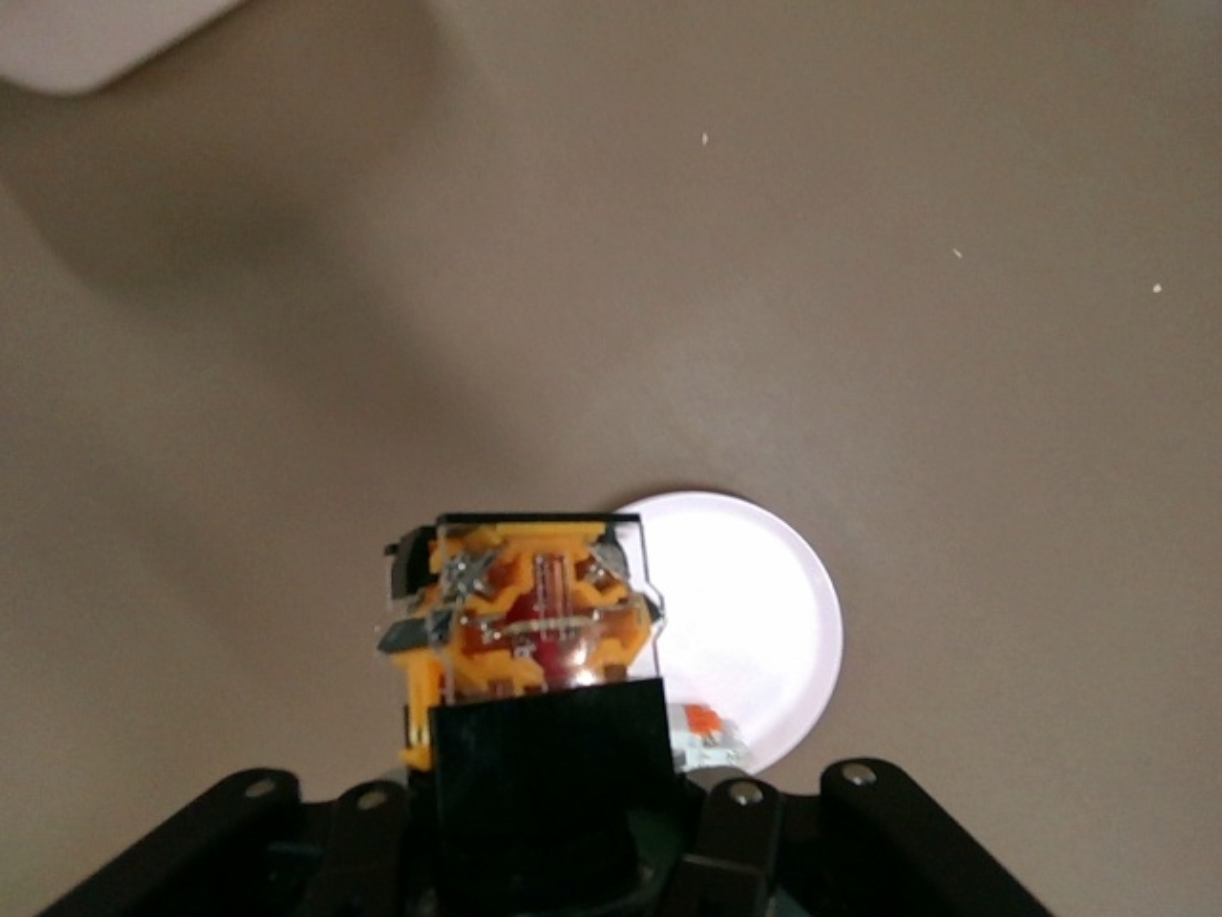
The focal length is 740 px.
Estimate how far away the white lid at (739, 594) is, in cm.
46.5
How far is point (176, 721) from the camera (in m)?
0.448
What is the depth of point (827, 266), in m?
0.438
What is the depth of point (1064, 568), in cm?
46.6
